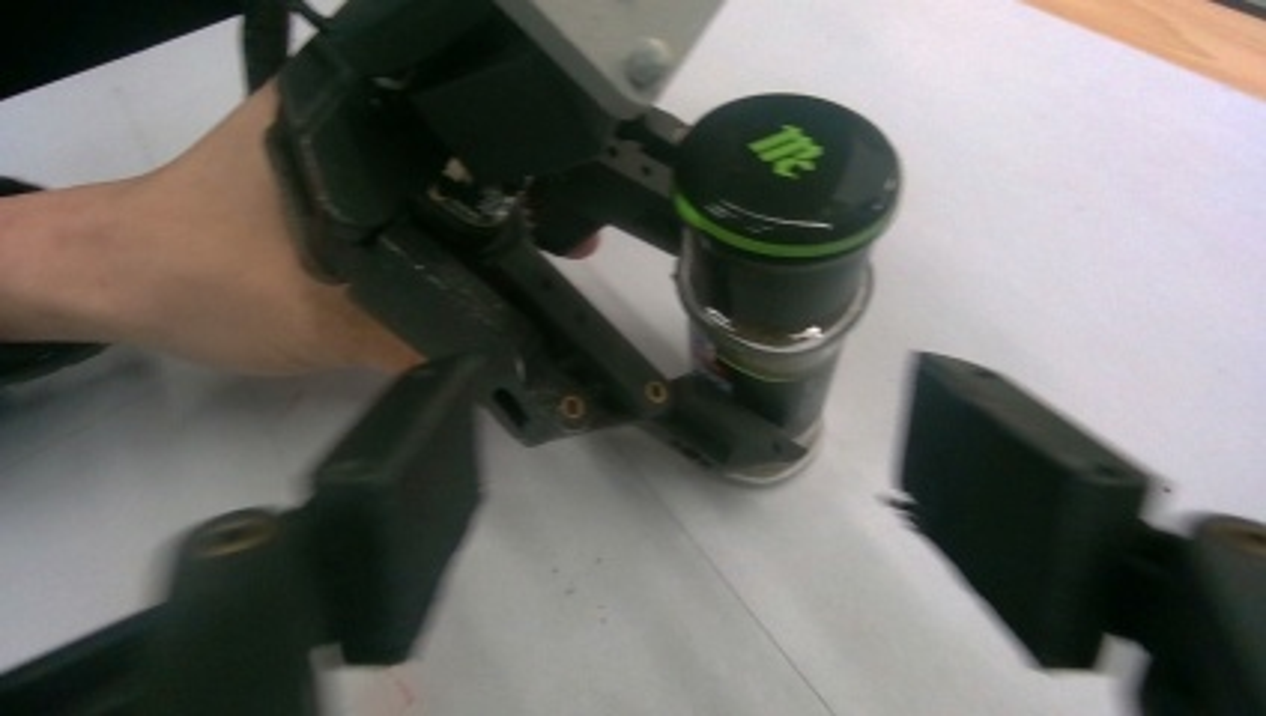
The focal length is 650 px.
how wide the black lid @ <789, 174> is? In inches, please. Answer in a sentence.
The real-world width of the black lid @ <789, 174> is close to 1.5in.
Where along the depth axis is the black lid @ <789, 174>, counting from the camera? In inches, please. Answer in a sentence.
From the viewpoint of this photo, the black lid @ <789, 174> is 4.4in away.
